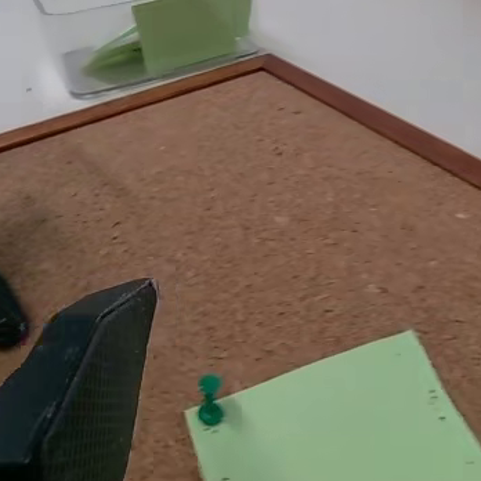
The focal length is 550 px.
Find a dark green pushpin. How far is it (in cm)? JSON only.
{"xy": [210, 413], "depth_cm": 15.7}
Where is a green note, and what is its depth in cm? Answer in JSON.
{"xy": [346, 449], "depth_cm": 14.8}
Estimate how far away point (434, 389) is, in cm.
16.1
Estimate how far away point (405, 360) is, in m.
0.170
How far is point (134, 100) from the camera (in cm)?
32.9
